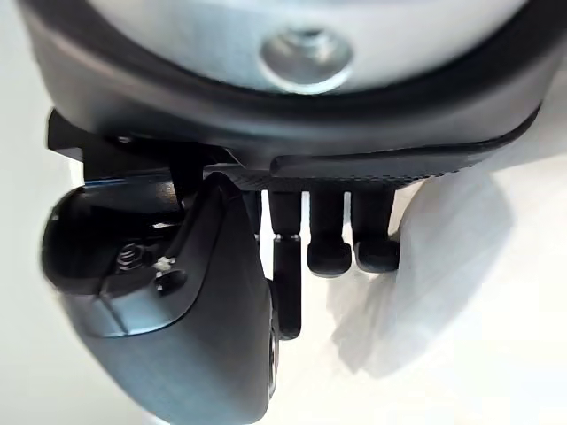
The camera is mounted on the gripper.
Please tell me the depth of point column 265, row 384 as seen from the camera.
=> About 0.079 m.
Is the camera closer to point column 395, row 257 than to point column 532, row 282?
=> No.
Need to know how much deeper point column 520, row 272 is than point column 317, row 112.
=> About 0.036 m.
